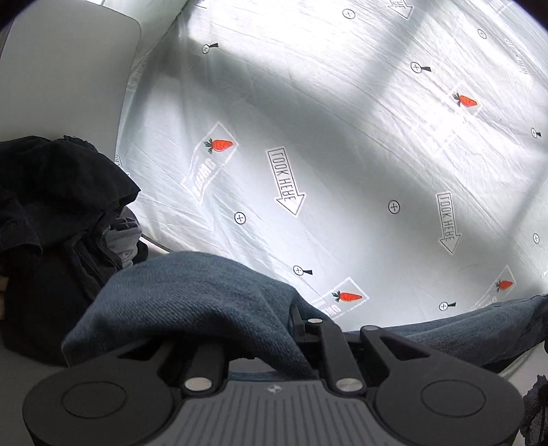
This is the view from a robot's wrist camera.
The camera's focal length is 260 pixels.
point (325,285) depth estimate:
632 mm.
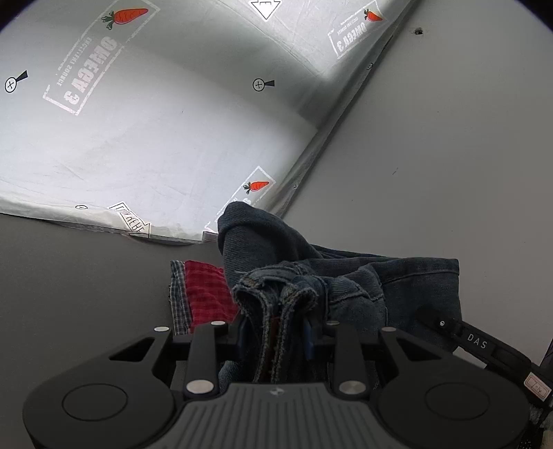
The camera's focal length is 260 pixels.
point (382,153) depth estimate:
481 mm.
